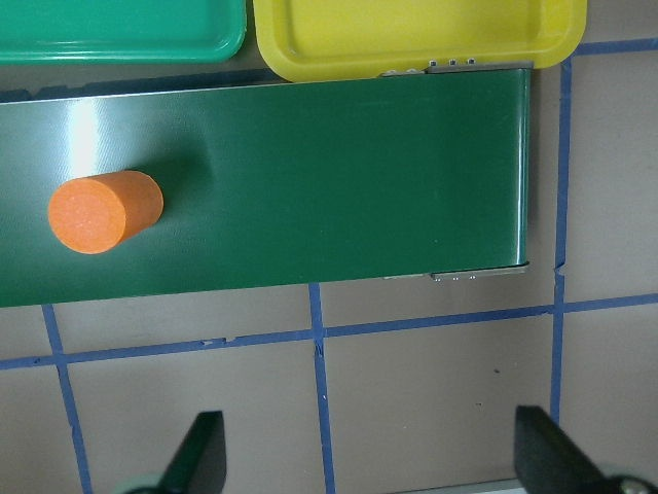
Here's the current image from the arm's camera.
How far back from the lens is the spot at pixel (x=287, y=367)? A rough figure will do. Write numbers in words.
Answer:
forty-seven centimetres
Report the point-to-point distance between the spot at pixel (x=104, y=350) and the spot at pixel (x=177, y=138). A rough figure will do. Write numbers in words.
Answer:
twenty-three centimetres
Distance of the spot at pixel (x=104, y=350) from the lens? A rough figure will do. Write numbers in words.
Answer:
forty-five centimetres
What's the depth to the spot at pixel (x=13, y=221)? A rough figure will do. Write numbers in words.
Answer:
thirty-five centimetres
Give me the range from the camera to the spot at pixel (x=177, y=138). A rough figure will do. Write numbers in words.
Answer:
thirty-four centimetres
